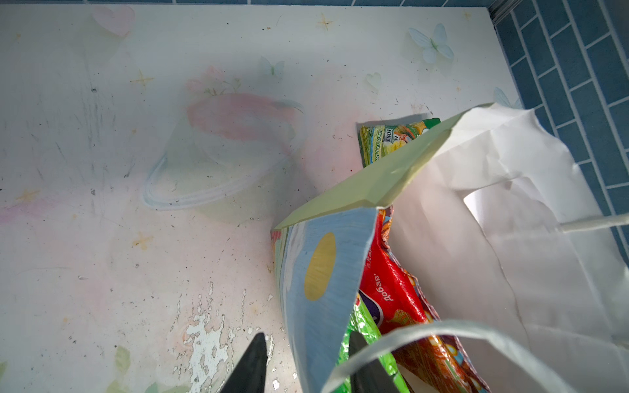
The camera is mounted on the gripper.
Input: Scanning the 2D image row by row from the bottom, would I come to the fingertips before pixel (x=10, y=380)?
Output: no
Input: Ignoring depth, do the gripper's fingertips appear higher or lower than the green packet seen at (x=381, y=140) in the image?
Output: lower
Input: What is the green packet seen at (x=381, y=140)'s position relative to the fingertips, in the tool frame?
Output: 12.5 cm to the right, then 2.0 cm up, then 31.7 cm forward
